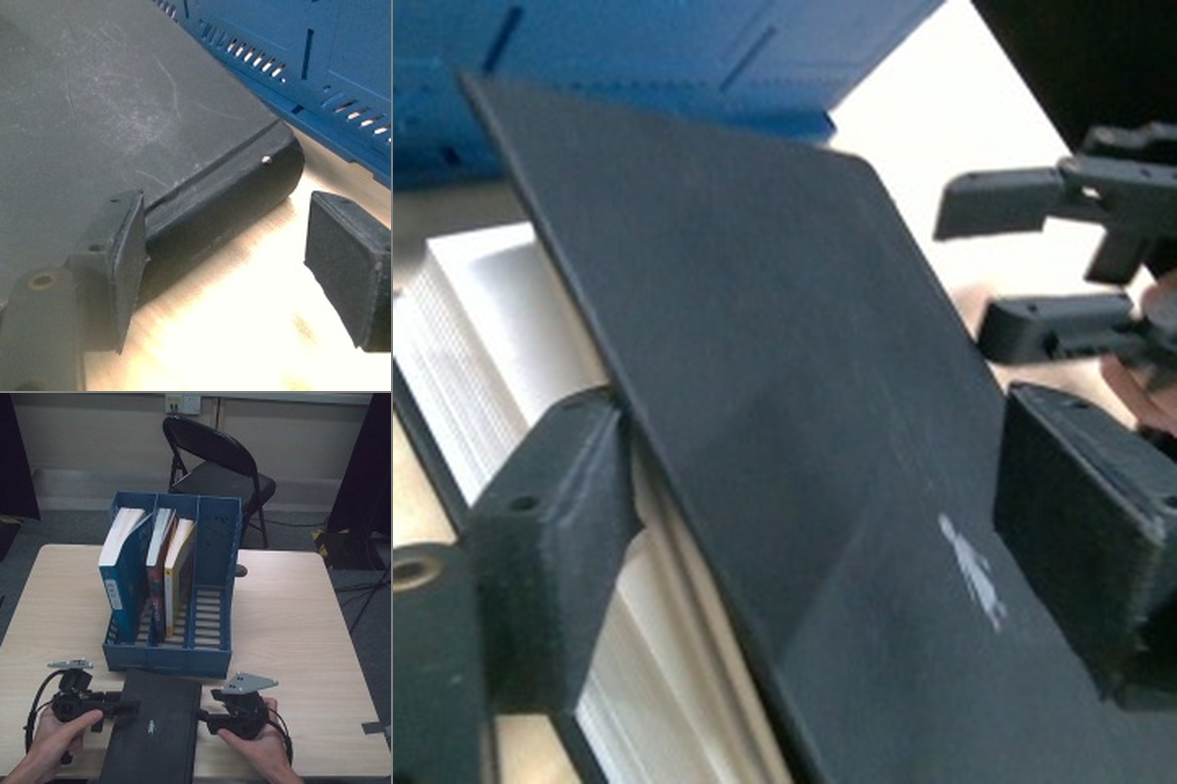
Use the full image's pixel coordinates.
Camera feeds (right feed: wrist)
| the surface at [544, 625] camera depth | 6.4cm. |
| the surface at [561, 79] camera distance | 15.4cm. |
| the surface at [472, 158] camera distance | 15.6cm. |
| the surface at [1047, 181] vs the surface at [499, 301] closest | The surface at [499, 301]. |
